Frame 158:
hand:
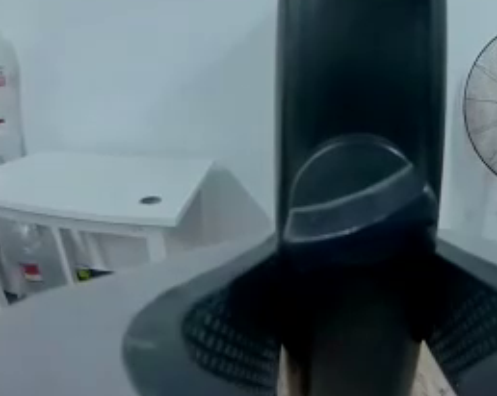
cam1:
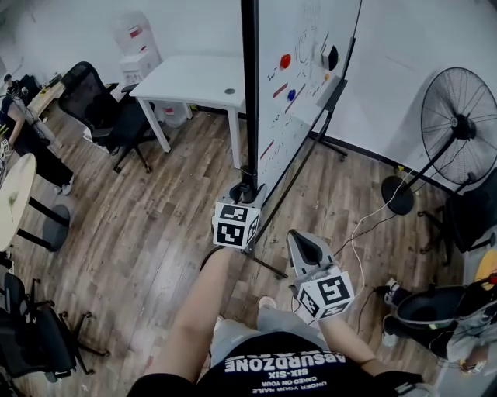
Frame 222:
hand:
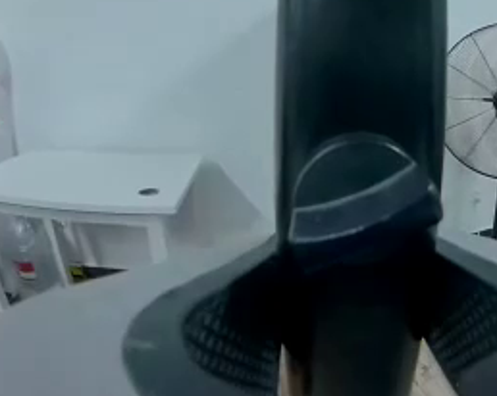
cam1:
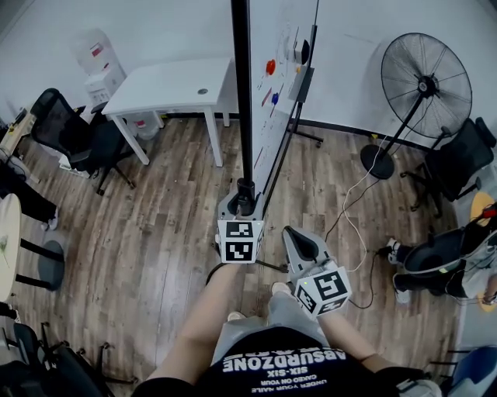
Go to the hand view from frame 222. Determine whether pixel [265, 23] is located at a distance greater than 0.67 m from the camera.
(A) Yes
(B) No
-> (A)
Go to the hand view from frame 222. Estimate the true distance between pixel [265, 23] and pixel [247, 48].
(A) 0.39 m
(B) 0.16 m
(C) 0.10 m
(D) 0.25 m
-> (B)
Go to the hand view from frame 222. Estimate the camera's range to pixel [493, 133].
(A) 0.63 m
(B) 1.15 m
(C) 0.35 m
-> (B)
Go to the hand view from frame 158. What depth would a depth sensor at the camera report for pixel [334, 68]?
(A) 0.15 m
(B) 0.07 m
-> (B)
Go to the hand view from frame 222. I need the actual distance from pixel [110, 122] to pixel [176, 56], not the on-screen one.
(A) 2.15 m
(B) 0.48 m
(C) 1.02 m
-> (B)
